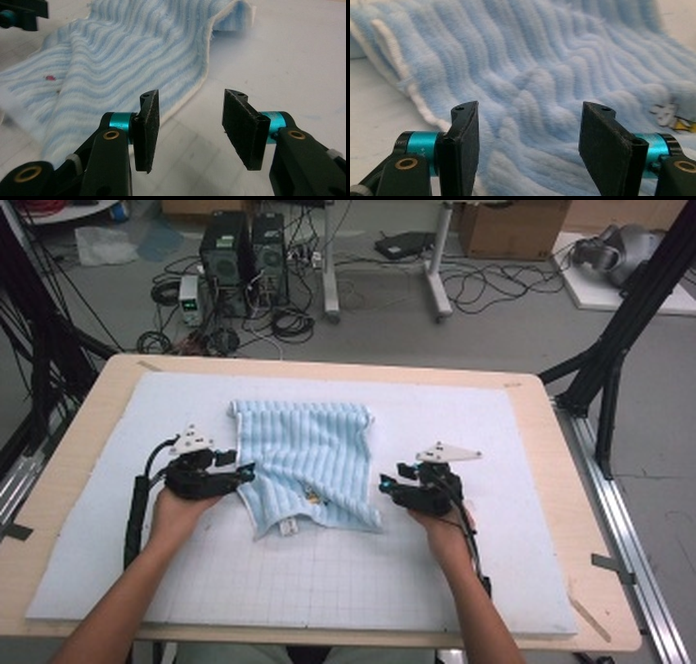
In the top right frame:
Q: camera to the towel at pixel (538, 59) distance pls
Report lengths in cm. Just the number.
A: 20
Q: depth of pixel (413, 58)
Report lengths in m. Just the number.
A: 0.15
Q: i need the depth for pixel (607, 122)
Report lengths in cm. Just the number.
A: 8
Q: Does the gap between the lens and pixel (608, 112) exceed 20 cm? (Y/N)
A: N
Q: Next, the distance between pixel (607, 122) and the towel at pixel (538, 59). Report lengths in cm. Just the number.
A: 12
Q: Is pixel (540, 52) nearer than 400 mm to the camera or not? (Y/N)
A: Y
